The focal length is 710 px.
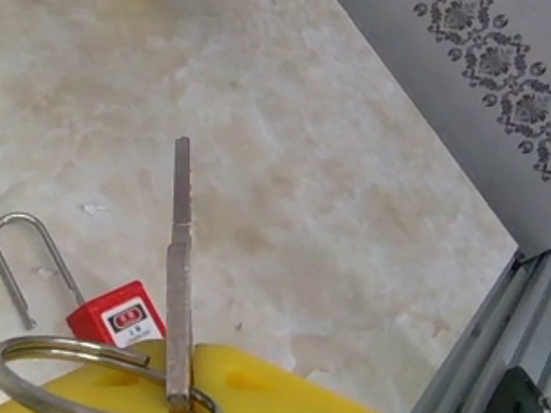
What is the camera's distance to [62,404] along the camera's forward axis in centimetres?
7.3

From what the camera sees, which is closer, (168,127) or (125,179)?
(125,179)

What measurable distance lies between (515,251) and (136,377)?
693 mm

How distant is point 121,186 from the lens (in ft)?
1.361

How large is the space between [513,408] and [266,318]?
0.236 m

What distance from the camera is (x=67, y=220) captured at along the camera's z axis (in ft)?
1.233

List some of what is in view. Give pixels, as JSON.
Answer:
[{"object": "key ring", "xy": [103, 394]}]

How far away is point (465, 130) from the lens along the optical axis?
788 millimetres

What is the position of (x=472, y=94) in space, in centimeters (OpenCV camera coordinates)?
(20.5, -11.9, 77.2)

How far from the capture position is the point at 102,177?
0.407 metres

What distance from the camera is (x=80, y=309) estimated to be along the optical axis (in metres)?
0.341

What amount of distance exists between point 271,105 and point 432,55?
0.283 metres

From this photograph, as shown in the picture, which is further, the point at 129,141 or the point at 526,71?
the point at 526,71

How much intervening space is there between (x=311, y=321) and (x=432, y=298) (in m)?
0.151

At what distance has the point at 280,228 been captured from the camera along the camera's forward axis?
1.638 feet

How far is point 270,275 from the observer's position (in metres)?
0.469

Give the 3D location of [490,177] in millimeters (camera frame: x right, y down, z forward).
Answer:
(226, -33, 792)

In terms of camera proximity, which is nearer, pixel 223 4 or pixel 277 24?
pixel 223 4
